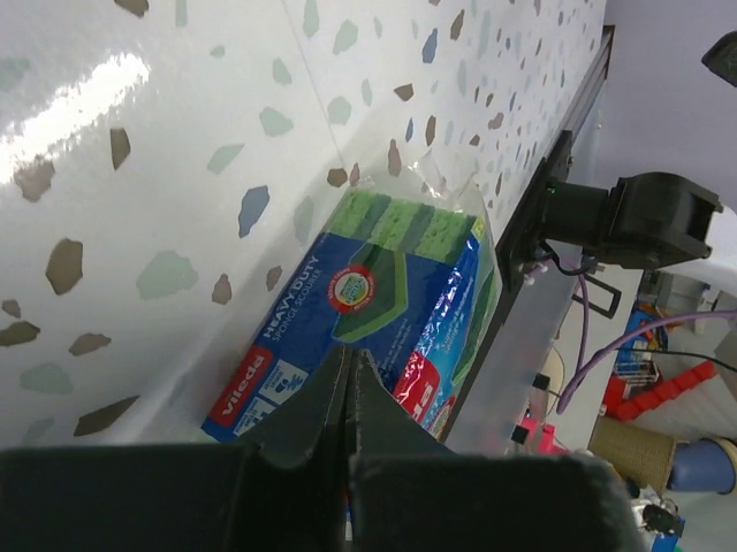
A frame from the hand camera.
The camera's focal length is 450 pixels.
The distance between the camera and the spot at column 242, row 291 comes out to 6.4 in.
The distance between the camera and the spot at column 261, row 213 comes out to 6.3 in.
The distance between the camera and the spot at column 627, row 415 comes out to 88.9 in.
